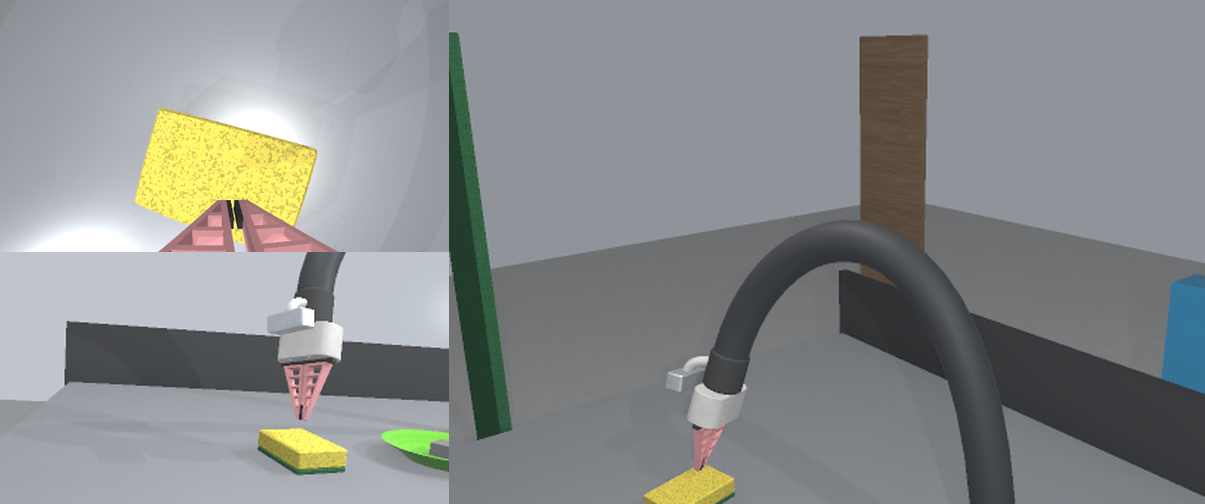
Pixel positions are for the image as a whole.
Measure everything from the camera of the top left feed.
alignment offset from the tool axis to the sponge = 0.5 cm left, 1.1 cm up
TCP to the sponge along tool axis = 2.7 cm
